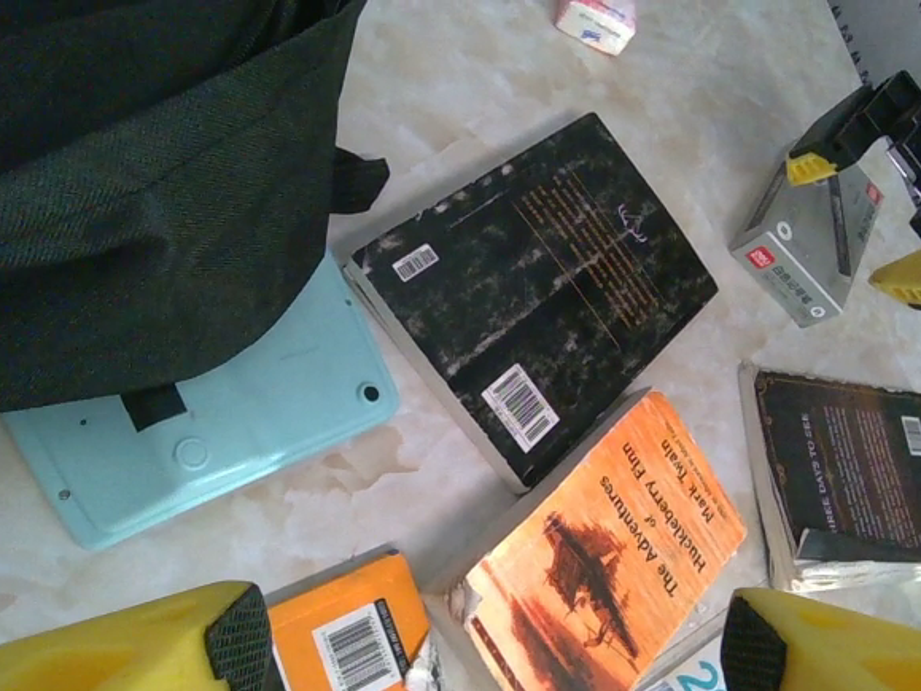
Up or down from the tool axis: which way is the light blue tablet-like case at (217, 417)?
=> down
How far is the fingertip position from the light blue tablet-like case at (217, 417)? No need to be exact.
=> 18 centimeters
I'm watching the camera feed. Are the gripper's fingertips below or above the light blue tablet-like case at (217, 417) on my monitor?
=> below
